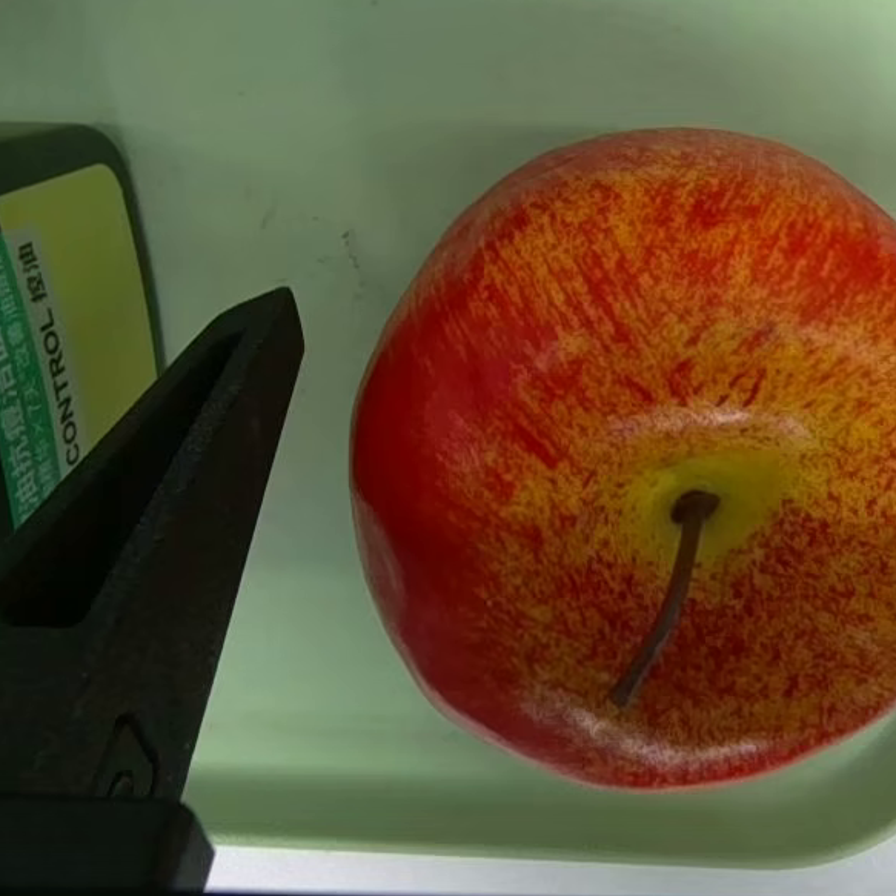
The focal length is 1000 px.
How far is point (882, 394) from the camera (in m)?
0.10
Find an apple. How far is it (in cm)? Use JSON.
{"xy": [681, 431], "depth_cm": 9.8}
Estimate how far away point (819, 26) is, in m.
0.15
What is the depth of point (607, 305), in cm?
9.4
